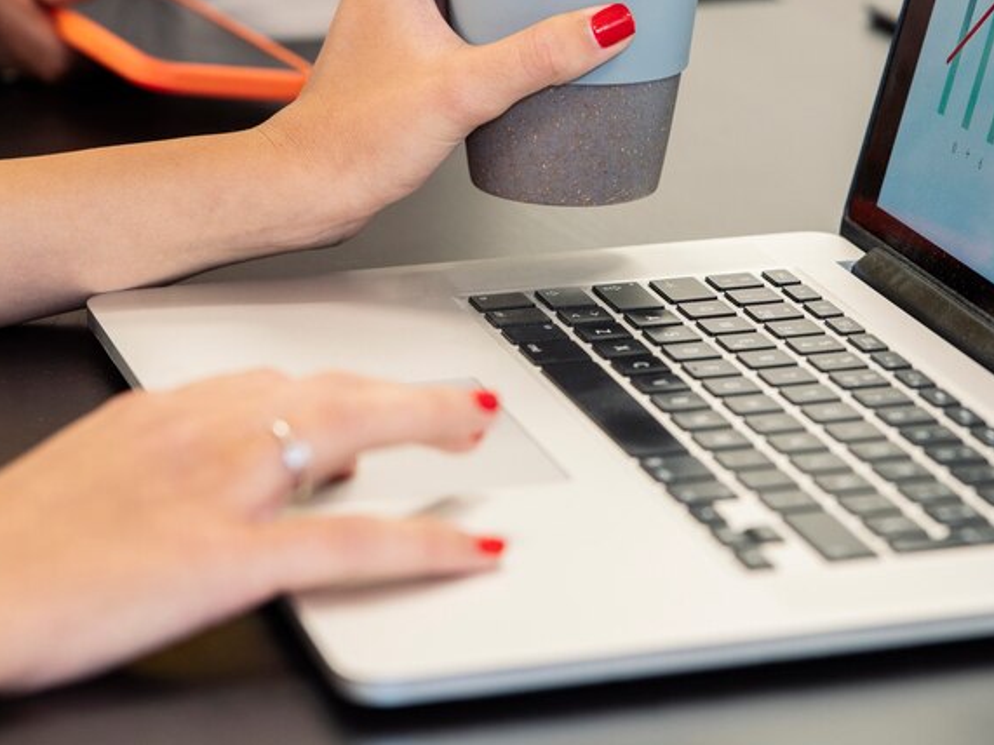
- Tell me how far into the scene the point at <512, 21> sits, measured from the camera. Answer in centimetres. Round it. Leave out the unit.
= 100
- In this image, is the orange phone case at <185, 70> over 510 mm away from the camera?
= Yes
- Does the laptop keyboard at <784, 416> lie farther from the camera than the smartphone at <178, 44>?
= No
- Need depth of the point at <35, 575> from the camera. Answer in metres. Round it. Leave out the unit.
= 0.82
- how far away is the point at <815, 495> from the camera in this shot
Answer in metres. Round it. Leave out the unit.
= 0.88
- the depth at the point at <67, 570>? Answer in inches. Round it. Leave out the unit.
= 32
